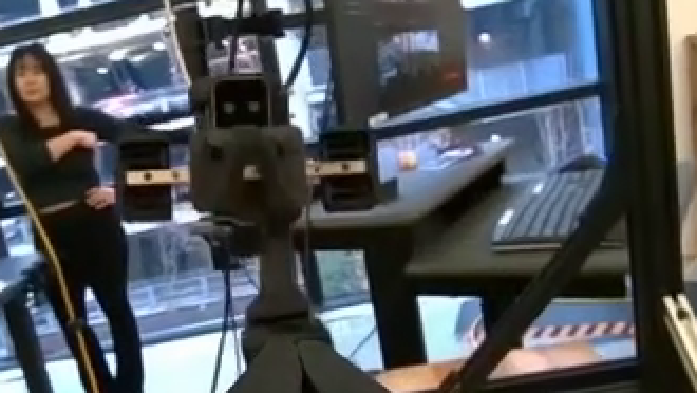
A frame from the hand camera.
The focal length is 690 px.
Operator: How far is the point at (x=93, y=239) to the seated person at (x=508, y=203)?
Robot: Seated person not visible
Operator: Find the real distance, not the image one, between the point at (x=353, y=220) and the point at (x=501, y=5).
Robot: 110.7 in
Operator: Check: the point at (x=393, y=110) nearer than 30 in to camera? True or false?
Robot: False
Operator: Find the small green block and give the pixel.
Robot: Not found
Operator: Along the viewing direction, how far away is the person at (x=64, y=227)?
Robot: 96.4 in
